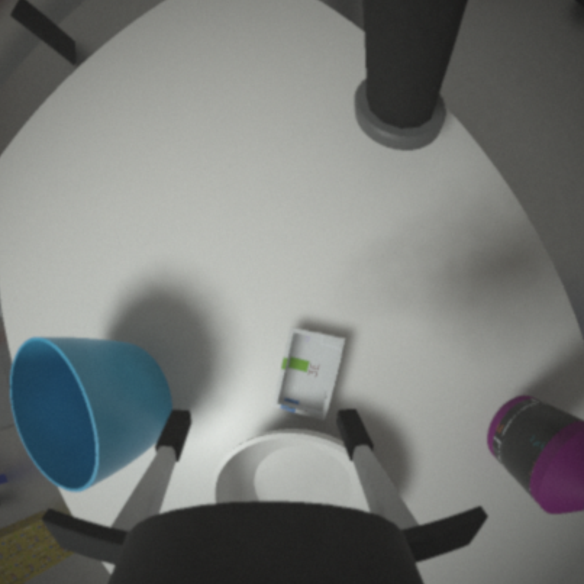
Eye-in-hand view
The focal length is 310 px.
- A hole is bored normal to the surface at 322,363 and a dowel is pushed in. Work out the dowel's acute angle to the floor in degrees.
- 90 deg
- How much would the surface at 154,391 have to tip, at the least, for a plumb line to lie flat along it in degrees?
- 7 deg
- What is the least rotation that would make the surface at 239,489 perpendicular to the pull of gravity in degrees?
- 45 deg
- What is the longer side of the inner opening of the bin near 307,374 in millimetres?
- 61 millimeters
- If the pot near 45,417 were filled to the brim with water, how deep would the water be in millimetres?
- 110 millimeters
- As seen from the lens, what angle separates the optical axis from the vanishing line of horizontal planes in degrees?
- 78 deg
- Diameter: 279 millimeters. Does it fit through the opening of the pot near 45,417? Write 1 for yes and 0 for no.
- 0
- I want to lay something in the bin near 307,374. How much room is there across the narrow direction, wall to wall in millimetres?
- 38 millimeters
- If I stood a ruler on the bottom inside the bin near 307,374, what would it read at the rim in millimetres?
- 12 millimeters
